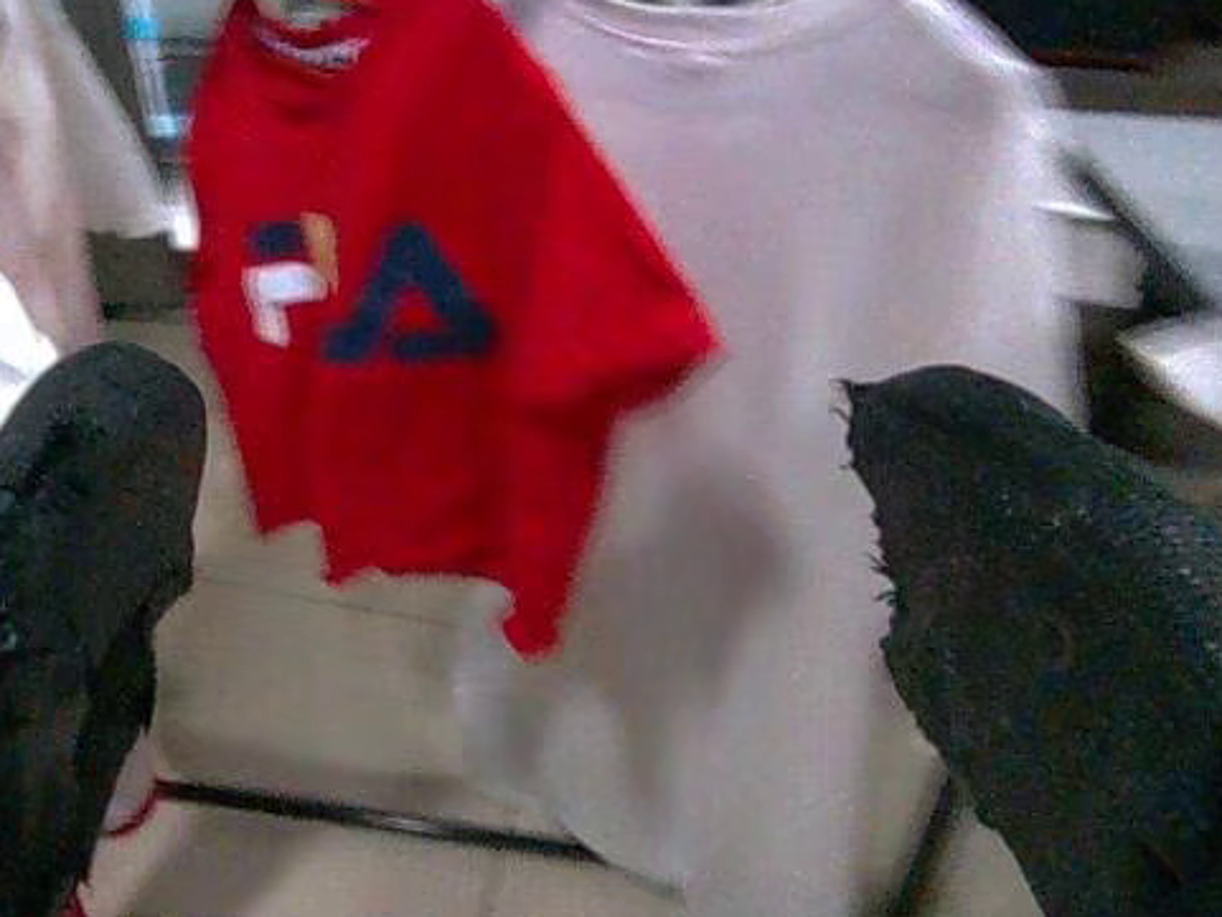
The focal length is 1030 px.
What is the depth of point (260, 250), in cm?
66.2
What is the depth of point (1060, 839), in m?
0.07
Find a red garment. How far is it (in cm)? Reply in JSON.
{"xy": [438, 298], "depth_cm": 56.3}
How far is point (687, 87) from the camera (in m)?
0.52
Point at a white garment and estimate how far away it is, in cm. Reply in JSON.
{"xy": [832, 153], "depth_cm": 48.0}
